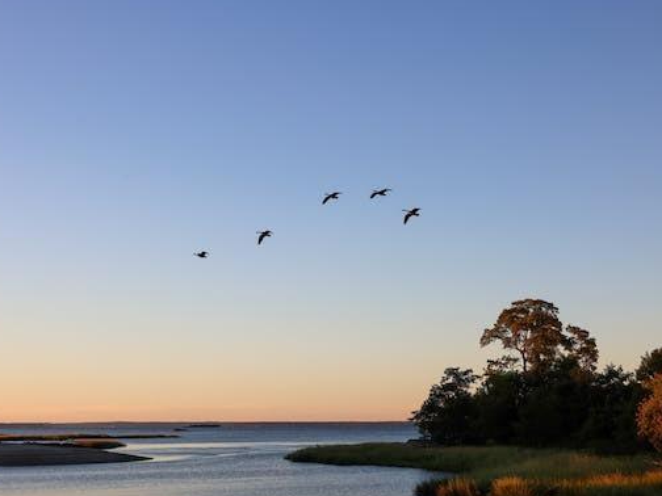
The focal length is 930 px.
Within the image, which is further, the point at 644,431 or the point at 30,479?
the point at 30,479

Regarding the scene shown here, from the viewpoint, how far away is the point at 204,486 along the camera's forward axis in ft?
224

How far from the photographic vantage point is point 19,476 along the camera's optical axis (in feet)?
258

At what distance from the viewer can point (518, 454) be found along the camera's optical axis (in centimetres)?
6490

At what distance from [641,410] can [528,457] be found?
8.87 metres

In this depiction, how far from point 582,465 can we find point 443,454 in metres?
27.5

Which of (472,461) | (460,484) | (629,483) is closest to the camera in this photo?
(629,483)

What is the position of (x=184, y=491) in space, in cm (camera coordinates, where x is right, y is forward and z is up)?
(-1016, 6400, -1689)

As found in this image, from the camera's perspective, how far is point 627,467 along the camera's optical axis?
4954cm

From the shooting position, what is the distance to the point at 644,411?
5620 cm

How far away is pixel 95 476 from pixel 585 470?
44.6 m

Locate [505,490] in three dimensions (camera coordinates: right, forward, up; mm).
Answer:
(9065, 48441, -12627)

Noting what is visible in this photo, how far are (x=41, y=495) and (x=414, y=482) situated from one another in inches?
1009

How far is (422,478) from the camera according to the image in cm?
6902

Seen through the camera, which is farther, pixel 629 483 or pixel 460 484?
pixel 460 484

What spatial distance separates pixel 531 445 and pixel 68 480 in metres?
38.0

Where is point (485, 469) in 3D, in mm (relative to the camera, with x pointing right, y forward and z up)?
(9814, 59114, -14079)

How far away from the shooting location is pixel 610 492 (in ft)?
141

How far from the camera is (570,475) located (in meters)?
49.0

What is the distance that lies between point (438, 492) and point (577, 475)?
8.42 meters

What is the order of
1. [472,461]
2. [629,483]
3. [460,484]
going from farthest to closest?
[472,461] > [460,484] > [629,483]

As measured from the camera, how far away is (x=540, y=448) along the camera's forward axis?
72779mm
